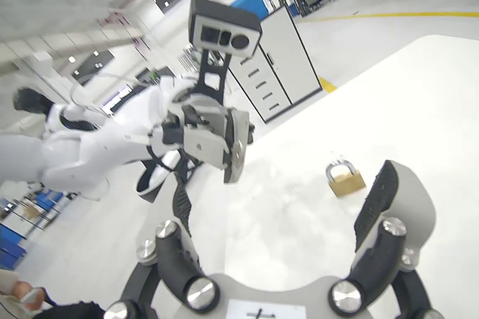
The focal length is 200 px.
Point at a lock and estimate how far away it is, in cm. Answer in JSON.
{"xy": [345, 181], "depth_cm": 26.9}
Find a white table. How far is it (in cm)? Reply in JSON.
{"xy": [432, 118], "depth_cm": 28.3}
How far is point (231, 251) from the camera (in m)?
0.329
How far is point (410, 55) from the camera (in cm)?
41.9
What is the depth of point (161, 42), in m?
5.841
